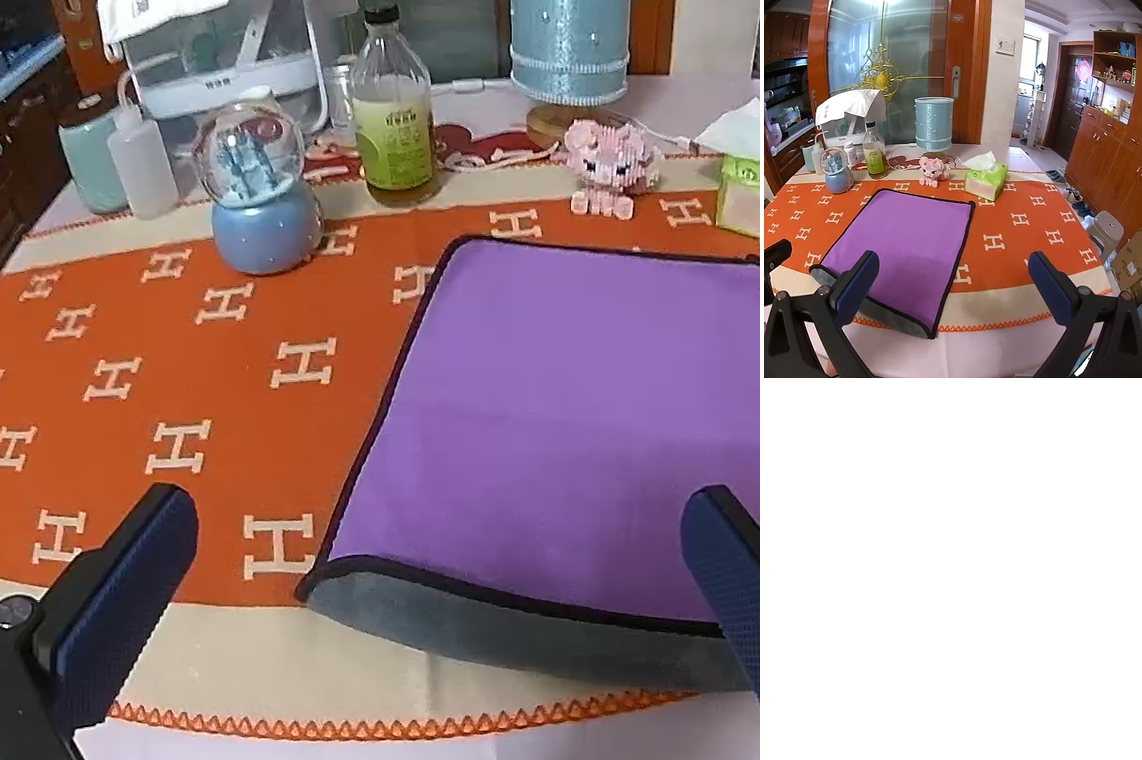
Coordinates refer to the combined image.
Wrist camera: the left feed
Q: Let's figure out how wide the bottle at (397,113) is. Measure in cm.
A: 7.4
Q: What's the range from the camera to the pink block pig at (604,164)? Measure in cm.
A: 50.2
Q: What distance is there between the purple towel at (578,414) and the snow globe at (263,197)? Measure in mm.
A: 306
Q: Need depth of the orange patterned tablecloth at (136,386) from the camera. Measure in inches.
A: 16.8
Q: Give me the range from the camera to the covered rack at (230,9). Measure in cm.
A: 57.9
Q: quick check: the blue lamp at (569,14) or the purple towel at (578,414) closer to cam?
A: purple towel
